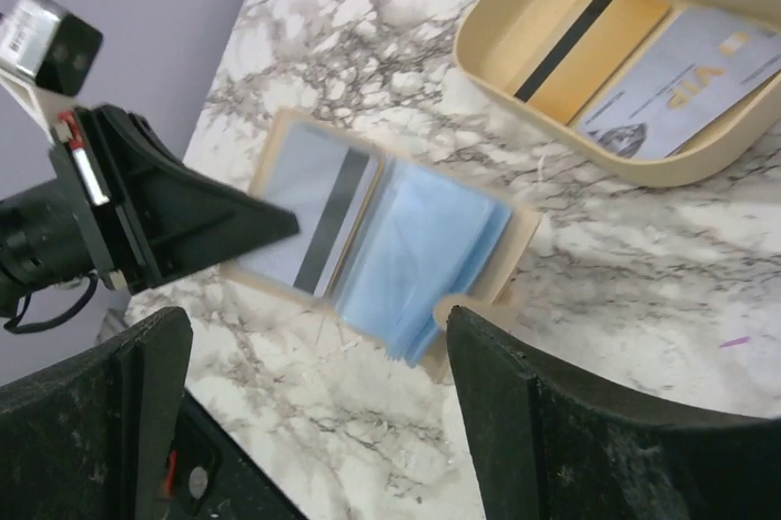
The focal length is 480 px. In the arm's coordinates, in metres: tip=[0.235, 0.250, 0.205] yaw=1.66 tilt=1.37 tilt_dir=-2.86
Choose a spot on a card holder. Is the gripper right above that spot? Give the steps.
Card holder: pixel (411, 242)
Spot straight below the gripper: (552, 388)
Gap right in the picture ≈ -0.023 m
Gap up in the picture ≈ 0.065 m
Picture right, in the arm's axes = (cos(yaw), sin(yaw)) = (cos(1.66), sin(1.66)) = (-0.089, 0.996)
Picture up, in the arm's axes = (-sin(yaw), cos(yaw)) = (-0.996, -0.089)
Move = gap right × picture right + gap up × picture up = -0.023 × (-0.089, 0.996) + 0.065 × (-0.996, -0.089) = (-0.063, -0.029) m
Target = tip + move = (0.235, 0.250) + (-0.063, -0.029) = (0.172, 0.221) m
Length of the move = √((-0.063)² + (-0.029)²) = 0.069 m
Lined up (within 0.02 m)? 0.069 ≥ 0.02, so no
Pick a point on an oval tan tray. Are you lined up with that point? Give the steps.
Oval tan tray: pixel (478, 62)
Spot straight below the gripper: (552, 388)
Gap right in the picture ≈ -0.001 m
Gap up in the picture ≈ 0.233 m
Picture right, in the arm's axes = (cos(yaw), sin(yaw)) = (cos(1.66), sin(1.66)) = (-0.089, 0.996)
Picture up, in the arm's axes = (-sin(yaw), cos(yaw)) = (-0.996, -0.089)
Move = gap right × picture right + gap up × picture up = -0.001 × (-0.089, 0.996) + 0.233 × (-0.996, -0.089) = (-0.232, -0.022) m
Target = tip + move = (0.235, 0.250) + (-0.232, -0.022) = (0.003, 0.228) m
Length of the move = √((-0.232)² + (-0.022)²) = 0.233 m
Lined up (within 0.02 m)? 0.233 ≥ 0.02, so no
